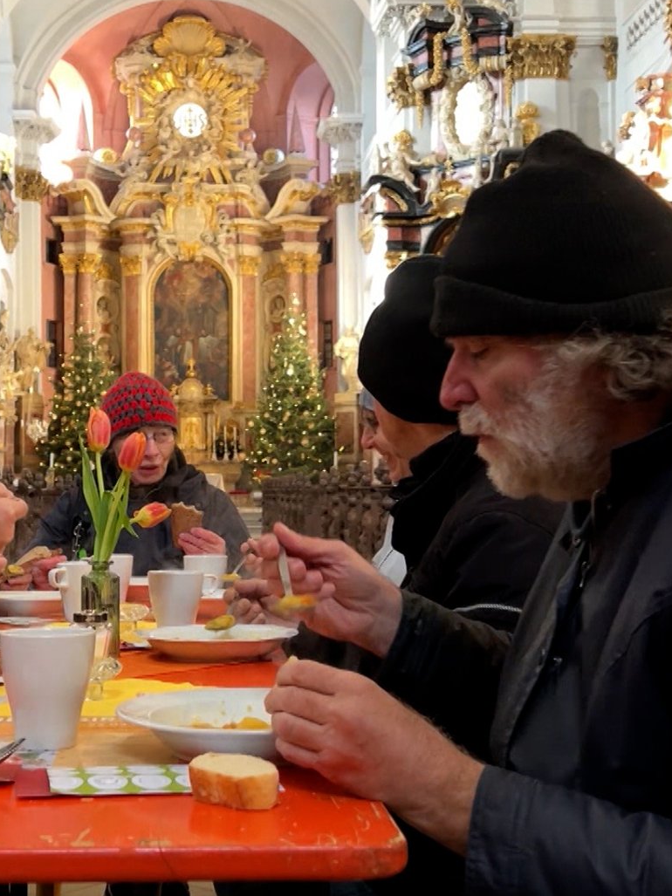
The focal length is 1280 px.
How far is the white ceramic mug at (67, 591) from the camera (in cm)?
246.1
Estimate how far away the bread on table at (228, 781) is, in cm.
121.4
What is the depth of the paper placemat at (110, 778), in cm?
131.4
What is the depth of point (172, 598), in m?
2.475
